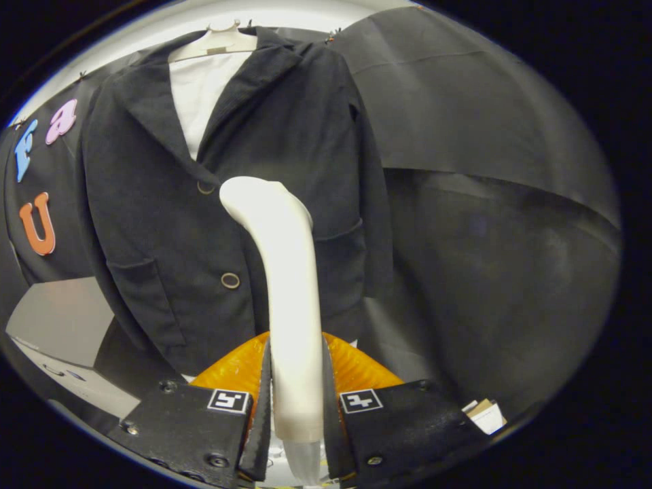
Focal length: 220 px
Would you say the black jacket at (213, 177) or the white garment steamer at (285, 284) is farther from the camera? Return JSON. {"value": "black jacket"}
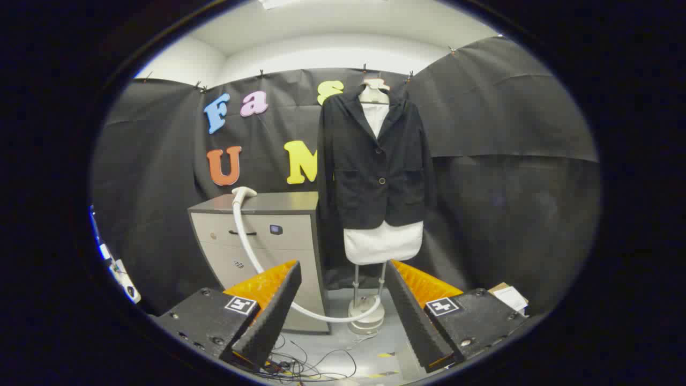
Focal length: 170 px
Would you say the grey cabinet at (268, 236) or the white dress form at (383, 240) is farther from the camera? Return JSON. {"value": "white dress form"}
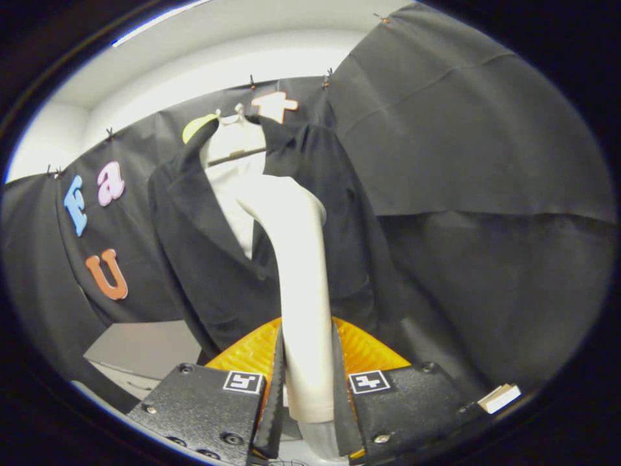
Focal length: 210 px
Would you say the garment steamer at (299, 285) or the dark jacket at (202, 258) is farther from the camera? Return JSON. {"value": "dark jacket"}
